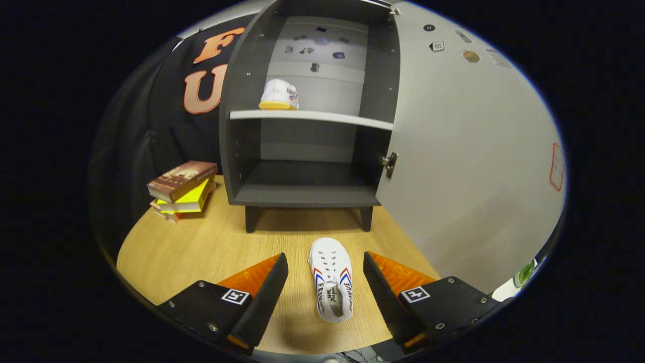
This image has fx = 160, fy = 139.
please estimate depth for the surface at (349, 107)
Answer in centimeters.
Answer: About 53.3 centimeters.
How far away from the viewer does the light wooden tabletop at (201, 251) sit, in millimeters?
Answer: The light wooden tabletop at (201, 251) sits about 280 millimeters away.
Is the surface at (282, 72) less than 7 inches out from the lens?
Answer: No
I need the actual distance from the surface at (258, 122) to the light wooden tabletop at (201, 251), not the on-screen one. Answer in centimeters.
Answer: Around 48.0 centimeters.
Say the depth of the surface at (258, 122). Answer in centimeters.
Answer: It's roughly 48.4 centimeters from the lens.
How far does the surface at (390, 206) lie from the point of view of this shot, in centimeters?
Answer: Looks like 34.9 centimeters.
